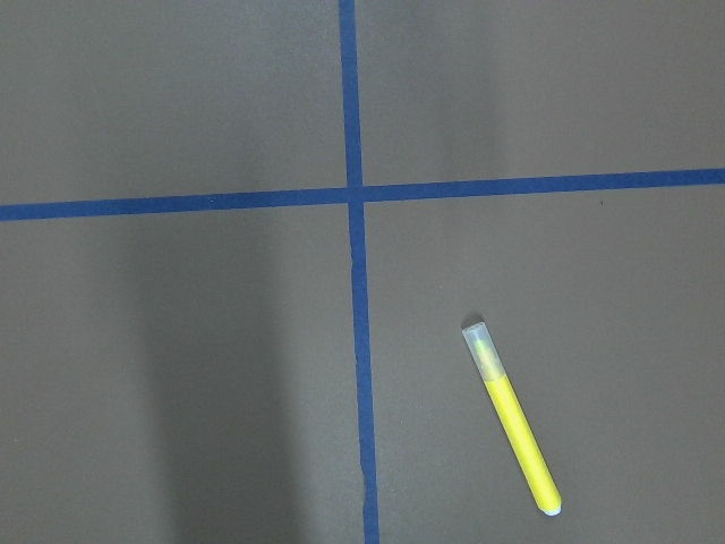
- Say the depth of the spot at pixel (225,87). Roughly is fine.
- 0.33 m
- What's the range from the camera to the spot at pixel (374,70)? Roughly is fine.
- 0.33 m
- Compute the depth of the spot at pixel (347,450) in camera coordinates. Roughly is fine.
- 0.35 m
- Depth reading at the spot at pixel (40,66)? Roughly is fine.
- 0.33 m
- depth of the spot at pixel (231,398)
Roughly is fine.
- 0.34 m
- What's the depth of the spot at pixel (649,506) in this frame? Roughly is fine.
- 0.35 m
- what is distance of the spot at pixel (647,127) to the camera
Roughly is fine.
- 0.34 m
